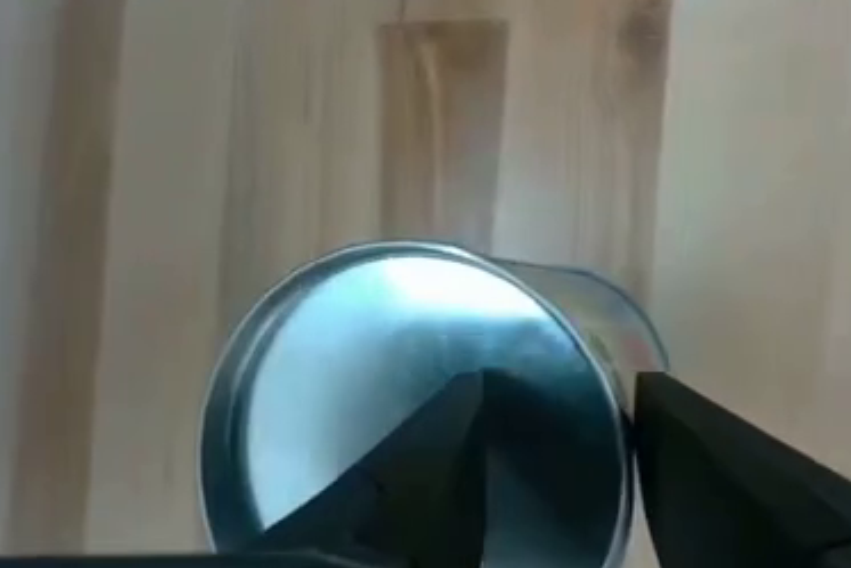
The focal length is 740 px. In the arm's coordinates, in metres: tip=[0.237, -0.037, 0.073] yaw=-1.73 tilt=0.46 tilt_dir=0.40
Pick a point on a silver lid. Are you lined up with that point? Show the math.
Silver lid: at (400, 315)
Spot straight below the gripper: (559, 407)
Error right in the image ≈ -0.021 m
Error up in the image ≈ 0.014 m
Image right, in the arm's axes = (cos(yaw), sin(yaw)) = (cos(-1.73), sin(-1.73)) = (-0.159, -0.987)
Image up, in the arm's axes = (-sin(yaw), cos(yaw)) = (0.987, -0.159)
Move = error right × image right + error up × image up = -0.021 × (-0.159, -0.987) + 0.014 × (0.987, -0.159) = (0.017, 0.019) m
Goal = tip + move = (0.237, -0.037) + (0.017, 0.019) = (0.254, -0.018) m
Distance to move = √(0.017² + 0.019²) = 0.025 m
Lined up (within 0.02 m)? 0.025 ≥ 0.02, so no
